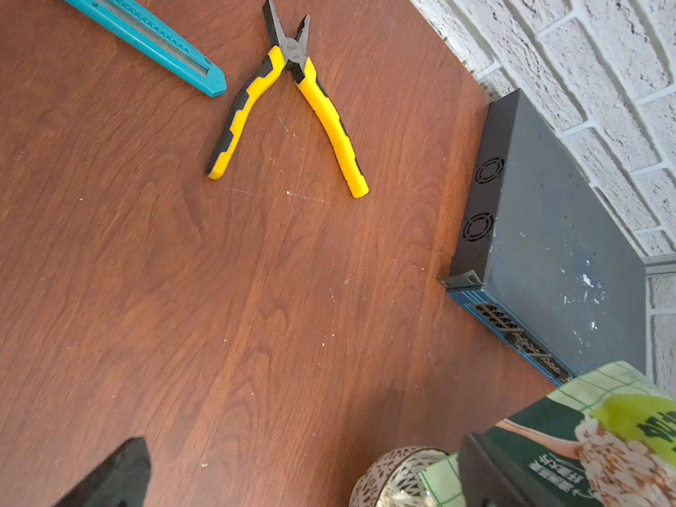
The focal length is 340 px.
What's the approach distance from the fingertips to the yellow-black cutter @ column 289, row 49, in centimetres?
Around 26.8 cm

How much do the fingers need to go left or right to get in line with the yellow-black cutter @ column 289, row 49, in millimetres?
Left: 15 mm

